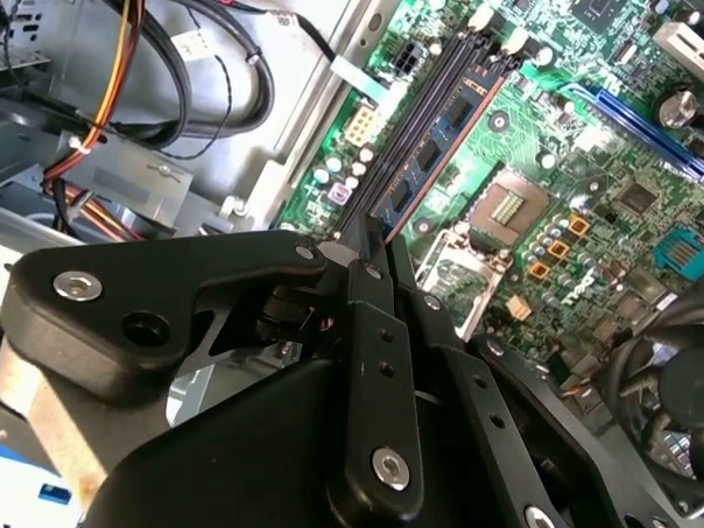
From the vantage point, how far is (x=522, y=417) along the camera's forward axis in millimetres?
103

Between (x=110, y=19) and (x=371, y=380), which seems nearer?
(x=371, y=380)

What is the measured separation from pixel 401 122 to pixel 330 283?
0.16 meters

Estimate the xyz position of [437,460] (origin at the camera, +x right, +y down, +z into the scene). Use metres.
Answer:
(0.014, 0.033, 0.076)

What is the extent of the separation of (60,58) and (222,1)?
0.10 m

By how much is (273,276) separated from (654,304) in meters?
0.28

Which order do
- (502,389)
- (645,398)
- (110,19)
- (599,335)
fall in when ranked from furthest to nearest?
(599,335)
(645,398)
(110,19)
(502,389)

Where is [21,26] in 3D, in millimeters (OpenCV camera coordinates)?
(-157, -113, 217)

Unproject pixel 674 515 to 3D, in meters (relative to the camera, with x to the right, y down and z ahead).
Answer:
(0.167, 0.131, 0.238)

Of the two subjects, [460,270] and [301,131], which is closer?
[301,131]

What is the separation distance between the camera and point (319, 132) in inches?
10.39

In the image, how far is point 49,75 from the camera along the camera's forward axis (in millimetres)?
241

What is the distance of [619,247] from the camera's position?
29.8cm

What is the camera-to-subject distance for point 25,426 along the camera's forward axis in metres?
0.07

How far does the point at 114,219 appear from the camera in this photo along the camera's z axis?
26.5cm

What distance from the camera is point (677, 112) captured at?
0.819 feet

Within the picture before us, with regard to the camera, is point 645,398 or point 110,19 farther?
point 645,398

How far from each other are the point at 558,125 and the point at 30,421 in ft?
0.89

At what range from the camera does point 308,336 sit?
0.366 ft

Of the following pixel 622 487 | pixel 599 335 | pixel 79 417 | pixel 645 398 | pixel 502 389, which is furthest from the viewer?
pixel 599 335

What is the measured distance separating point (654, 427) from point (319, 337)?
0.22 m

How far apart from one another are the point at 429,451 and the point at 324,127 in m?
0.22

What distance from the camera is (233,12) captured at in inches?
9.01
